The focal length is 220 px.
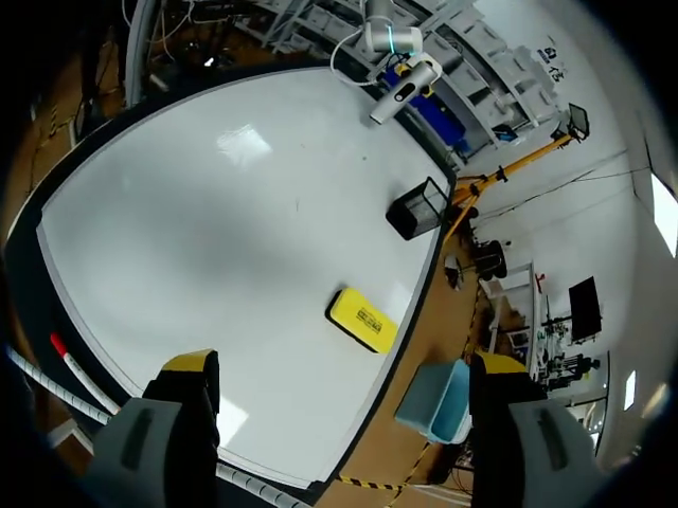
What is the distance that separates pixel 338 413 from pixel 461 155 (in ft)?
7.145

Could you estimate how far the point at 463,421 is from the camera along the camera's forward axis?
3.609 feet

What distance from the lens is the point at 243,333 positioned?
0.229 meters

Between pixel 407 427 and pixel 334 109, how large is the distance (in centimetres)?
178.3

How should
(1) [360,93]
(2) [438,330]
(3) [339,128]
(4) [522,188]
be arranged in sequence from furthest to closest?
(4) [522,188] → (2) [438,330] → (1) [360,93] → (3) [339,128]

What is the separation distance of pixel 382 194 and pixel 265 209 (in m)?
0.253

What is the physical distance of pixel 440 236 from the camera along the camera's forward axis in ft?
1.728

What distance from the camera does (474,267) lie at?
7.304 feet

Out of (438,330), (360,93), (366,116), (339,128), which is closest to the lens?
(339,128)

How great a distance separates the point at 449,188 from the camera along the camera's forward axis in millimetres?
673

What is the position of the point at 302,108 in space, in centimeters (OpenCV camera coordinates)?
(-9.0, -32.5, 39.6)

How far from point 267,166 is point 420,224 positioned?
28.5 cm

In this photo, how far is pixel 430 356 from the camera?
1.512 m

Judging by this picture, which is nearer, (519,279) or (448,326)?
(448,326)

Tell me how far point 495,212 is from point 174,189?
2886mm

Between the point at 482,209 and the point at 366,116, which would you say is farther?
the point at 482,209

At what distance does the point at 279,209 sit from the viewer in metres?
0.303

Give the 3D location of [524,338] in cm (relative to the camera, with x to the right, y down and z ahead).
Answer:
(298.8, 131.0, 262.5)

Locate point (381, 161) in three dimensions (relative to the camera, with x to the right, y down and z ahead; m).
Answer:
(0.088, -0.229, 0.484)

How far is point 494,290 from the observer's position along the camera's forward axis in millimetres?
2490

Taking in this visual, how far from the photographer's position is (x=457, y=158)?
5.307ft

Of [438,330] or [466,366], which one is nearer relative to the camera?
[466,366]

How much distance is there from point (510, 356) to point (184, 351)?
394.3cm
